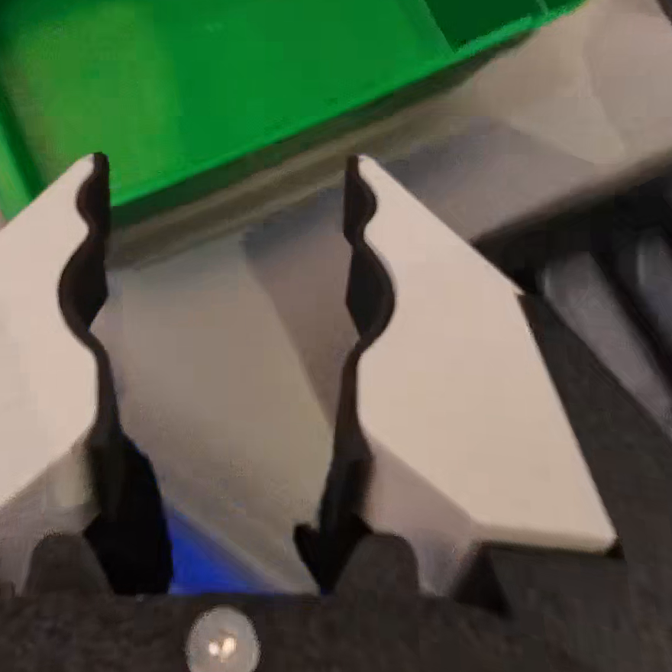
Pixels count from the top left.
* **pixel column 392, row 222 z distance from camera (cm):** 10.9
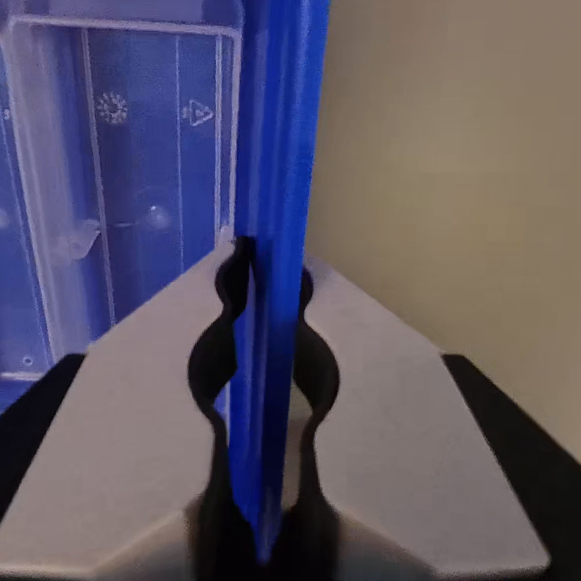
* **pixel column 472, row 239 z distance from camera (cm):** 21.5
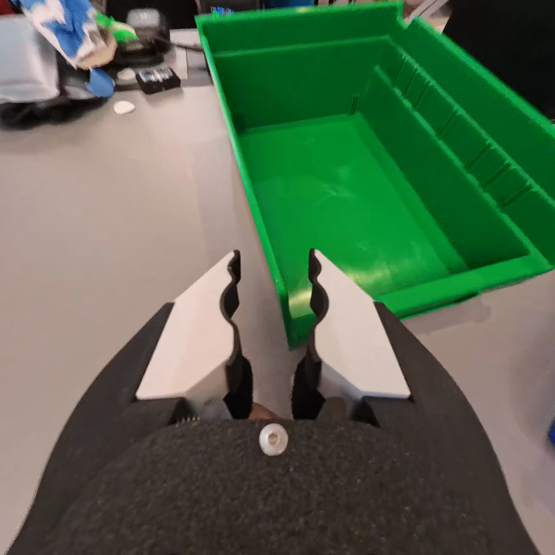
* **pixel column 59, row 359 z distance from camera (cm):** 18.1
